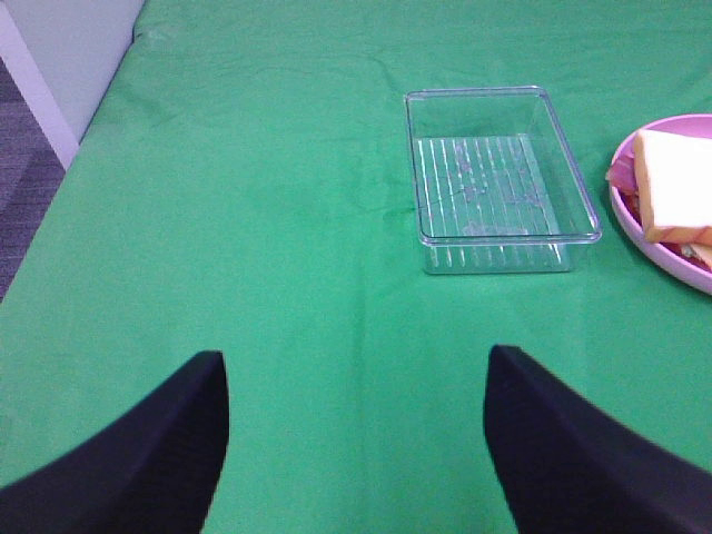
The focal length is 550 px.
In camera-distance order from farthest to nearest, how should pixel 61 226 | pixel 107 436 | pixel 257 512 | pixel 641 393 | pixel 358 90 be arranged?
pixel 358 90
pixel 61 226
pixel 641 393
pixel 257 512
pixel 107 436

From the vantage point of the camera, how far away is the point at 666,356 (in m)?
0.39

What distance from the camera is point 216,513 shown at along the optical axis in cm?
33.2

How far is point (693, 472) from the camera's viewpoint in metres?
0.07

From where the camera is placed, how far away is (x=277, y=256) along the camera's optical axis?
46.0 centimetres

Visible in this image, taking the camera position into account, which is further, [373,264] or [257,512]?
[373,264]

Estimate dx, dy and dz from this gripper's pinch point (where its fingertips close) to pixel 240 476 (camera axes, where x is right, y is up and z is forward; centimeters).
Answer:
(-7.1, -11.4, 22.4)

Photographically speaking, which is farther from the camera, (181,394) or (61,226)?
(61,226)

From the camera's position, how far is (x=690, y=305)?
419 mm

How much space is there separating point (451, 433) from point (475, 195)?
223mm

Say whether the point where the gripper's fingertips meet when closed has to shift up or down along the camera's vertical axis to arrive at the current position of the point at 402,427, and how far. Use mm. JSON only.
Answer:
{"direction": "down", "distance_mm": 90}

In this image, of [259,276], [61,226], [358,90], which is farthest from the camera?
[358,90]

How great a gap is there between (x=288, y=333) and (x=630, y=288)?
266 mm

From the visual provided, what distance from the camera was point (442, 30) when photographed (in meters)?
0.69

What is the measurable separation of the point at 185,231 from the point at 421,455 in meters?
0.27

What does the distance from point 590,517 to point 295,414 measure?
0.31 metres

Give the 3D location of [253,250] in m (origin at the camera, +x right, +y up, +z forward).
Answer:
(-0.085, -0.007, 0.464)

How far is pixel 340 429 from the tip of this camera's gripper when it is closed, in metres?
0.26

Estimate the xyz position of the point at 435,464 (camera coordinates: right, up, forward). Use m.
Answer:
(0.051, -0.140, 0.347)

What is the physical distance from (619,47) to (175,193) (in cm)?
53.4

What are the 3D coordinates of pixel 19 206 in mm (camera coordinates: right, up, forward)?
(-969, 105, 1607)

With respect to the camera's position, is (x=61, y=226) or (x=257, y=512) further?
(x=61, y=226)

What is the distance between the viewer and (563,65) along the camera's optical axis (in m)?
0.63

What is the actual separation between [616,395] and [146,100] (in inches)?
21.05

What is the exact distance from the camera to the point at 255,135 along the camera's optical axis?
564 mm

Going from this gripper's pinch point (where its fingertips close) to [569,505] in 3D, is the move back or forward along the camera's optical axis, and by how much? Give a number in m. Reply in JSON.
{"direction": "back", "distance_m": 0.039}

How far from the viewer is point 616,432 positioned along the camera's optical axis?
0.08 m
